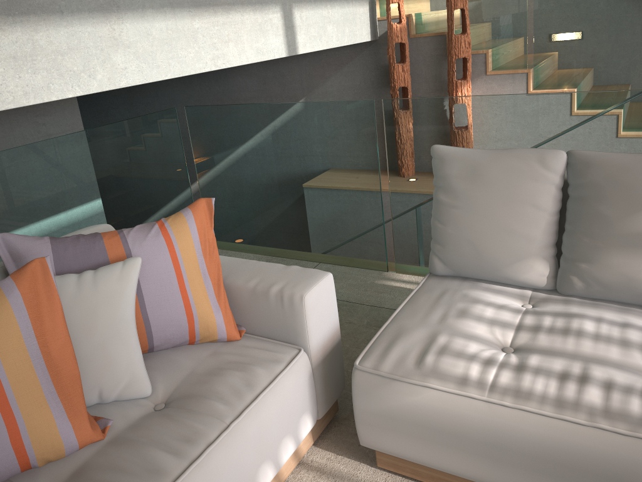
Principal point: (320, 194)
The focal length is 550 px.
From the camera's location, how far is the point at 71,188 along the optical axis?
9.61 feet

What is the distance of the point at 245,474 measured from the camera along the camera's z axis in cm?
150

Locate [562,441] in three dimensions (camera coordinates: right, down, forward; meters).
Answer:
(0.60, 0.61, 1.36)

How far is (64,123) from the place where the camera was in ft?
13.6

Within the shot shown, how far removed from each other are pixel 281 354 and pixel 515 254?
2.90 ft

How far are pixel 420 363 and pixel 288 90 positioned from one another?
425 centimetres

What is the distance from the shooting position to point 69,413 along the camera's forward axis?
4.59 feet

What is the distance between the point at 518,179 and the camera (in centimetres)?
194

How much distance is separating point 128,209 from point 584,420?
2.65 m

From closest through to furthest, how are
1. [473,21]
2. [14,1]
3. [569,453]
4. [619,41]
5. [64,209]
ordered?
[569,453], [14,1], [64,209], [619,41], [473,21]

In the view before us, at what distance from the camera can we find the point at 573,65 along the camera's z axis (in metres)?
4.26

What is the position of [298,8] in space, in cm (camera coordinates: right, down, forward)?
(-16, -126, 377)

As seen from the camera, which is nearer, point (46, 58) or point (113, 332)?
point (113, 332)

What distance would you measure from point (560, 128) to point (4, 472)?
2340 millimetres

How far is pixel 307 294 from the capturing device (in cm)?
176

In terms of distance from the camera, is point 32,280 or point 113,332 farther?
point 113,332

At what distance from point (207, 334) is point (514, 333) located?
976mm

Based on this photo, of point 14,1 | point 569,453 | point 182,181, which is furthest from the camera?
point 182,181

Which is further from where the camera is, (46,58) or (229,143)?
(229,143)

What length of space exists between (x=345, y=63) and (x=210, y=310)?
3737 millimetres

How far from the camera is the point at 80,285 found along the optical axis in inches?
62.9

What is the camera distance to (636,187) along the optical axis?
1.76 meters

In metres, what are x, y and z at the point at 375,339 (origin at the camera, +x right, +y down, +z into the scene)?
(0.17, 0.47, 1.78)
